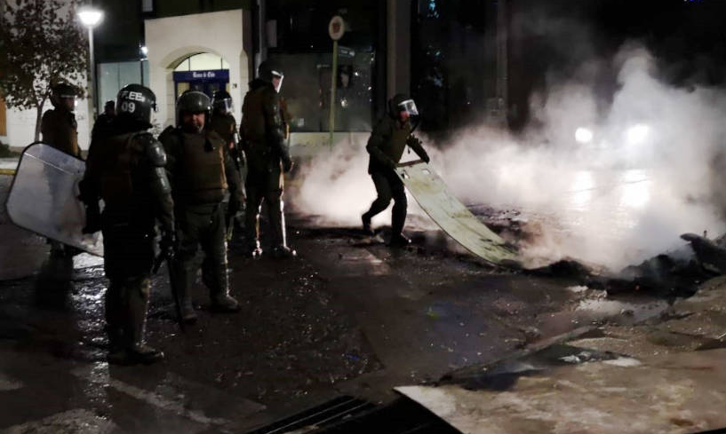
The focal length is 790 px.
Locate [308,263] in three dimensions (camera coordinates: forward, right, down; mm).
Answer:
(8320, -570, 485)

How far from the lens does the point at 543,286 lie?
7364 millimetres

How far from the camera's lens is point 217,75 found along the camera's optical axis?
24818mm

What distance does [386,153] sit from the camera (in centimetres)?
903

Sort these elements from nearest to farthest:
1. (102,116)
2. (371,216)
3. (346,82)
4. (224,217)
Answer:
1. (224,217)
2. (102,116)
3. (371,216)
4. (346,82)

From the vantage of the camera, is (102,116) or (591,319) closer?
(591,319)

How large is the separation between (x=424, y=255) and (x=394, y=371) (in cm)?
368

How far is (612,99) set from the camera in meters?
23.3

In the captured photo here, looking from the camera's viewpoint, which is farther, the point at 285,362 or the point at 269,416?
the point at 285,362

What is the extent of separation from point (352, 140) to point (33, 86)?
10.9 meters

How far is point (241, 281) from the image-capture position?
741cm

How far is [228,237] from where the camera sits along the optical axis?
695 cm

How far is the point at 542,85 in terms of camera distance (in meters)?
26.3

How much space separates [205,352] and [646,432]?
9.50 feet

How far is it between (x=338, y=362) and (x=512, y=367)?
1.15 meters

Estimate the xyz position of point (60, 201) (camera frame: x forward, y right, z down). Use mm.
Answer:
(6764, -2590, -129)

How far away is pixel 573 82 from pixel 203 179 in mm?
22089

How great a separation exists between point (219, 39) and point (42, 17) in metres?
5.87

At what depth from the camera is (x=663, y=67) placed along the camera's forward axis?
2068 centimetres

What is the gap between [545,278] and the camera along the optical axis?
7.65 m

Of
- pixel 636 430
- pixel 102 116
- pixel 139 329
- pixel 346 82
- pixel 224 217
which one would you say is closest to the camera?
pixel 636 430

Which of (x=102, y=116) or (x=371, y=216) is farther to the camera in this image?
(x=371, y=216)

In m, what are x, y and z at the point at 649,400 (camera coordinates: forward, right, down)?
(4.26, 1.53, 0.98)
